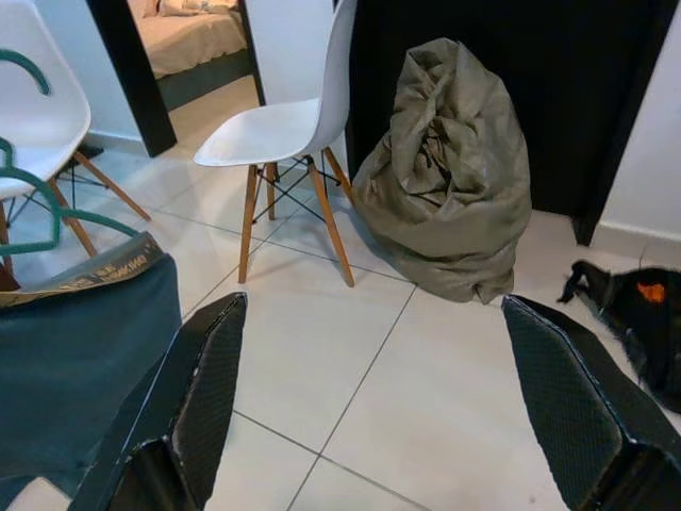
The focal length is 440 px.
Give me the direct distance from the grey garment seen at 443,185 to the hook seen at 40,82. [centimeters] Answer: Roughly 118.7 cm.
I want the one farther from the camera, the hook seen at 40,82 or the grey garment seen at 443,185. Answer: The hook.
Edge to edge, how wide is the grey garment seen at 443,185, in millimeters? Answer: Roughly 435 mm.
